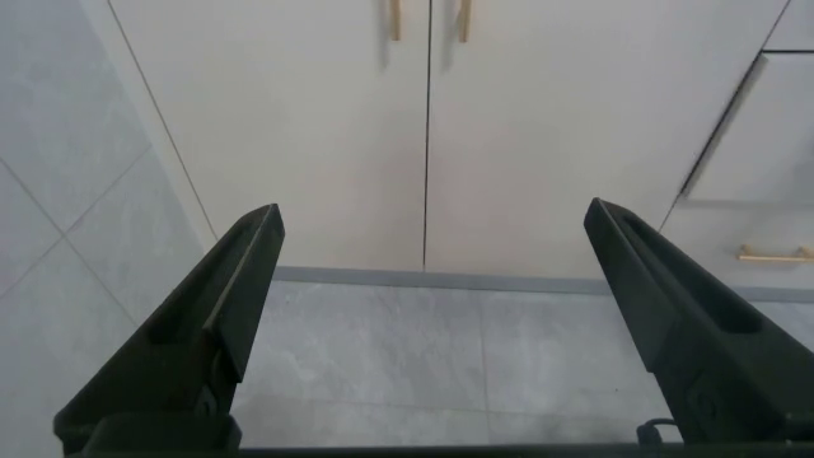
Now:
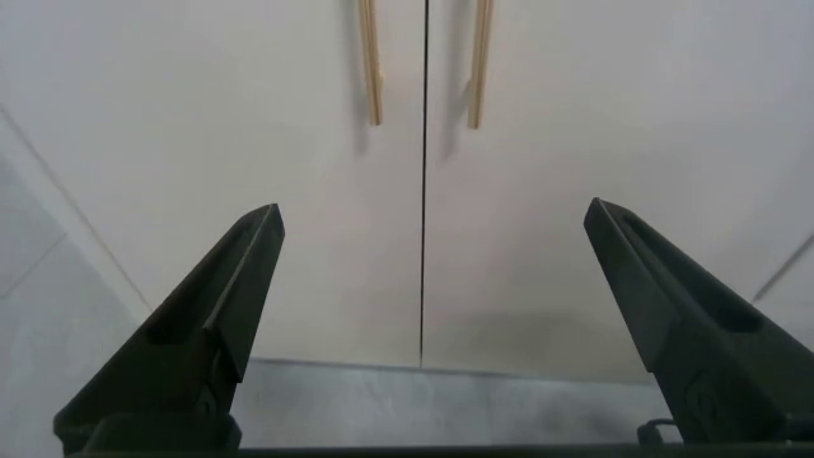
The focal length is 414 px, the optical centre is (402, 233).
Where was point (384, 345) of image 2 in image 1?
[396, 244]
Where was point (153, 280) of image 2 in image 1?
[220, 181]
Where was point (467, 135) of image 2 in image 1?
[460, 48]
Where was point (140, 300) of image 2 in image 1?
[206, 201]
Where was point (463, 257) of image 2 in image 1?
[456, 154]
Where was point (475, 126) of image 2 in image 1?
[464, 38]
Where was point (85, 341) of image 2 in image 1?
[168, 227]
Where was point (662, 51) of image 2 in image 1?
out of view
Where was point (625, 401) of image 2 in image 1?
[593, 307]
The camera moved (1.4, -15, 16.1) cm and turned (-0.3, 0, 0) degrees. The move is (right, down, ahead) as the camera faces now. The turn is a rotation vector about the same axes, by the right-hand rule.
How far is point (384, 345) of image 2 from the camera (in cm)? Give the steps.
Same point in image 1: (396, 244)
Lens distortion: small
Corrected for the turn = (396, 244) rotated by (0.3, 0, 0) degrees = (396, 242)
Disparity in y = 242 - 345 = -103 px
Pixels from centre = 242 - 233 = 9 px
Depth = (focal length · move down - pixels from centre · move ahead) / disparity = (414 · (-15) - 9 · 16.1) / (-103) = (-6210 - 144.9) / (-103) = -6354.9 / (-103) = 61.7 cm
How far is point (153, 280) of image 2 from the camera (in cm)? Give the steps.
Same point in image 1: (220, 181)
Lens distortion: small
Corrected for the turn = (220, 181) rotated by (0.3, 0, 0) degrees = (220, 179)
Disparity in y = 179 - 280 = -101 px
Pixels from centre = 179 - 233 = -54 px
Depth = (focal length · move down - pixels from centre · move ahead) / disparity = (414 · (-15) - (-54) · 16.1) / (-101) = (-6210 - (-869.4)) / (-101) = -5340.6 / (-101) = 52.9 cm
